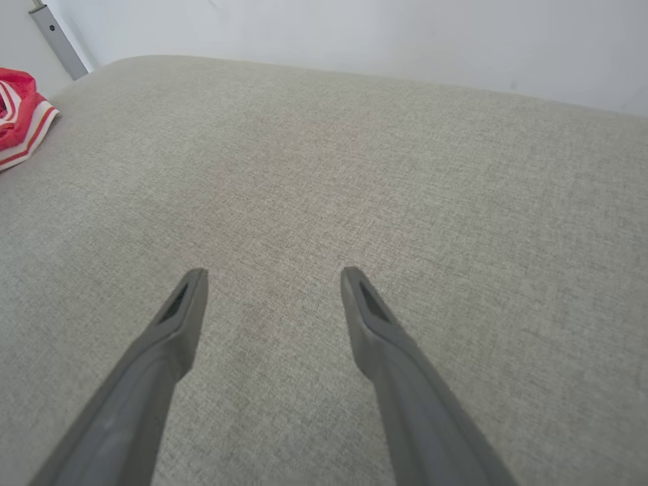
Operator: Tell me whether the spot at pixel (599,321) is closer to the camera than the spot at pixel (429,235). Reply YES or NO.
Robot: YES
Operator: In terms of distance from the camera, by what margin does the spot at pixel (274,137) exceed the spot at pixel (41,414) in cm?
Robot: 9.3 cm
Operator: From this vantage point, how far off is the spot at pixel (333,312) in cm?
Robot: 13.3 cm
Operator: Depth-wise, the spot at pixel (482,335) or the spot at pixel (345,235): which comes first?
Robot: the spot at pixel (482,335)
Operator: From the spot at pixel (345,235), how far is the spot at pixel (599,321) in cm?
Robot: 9.6 cm
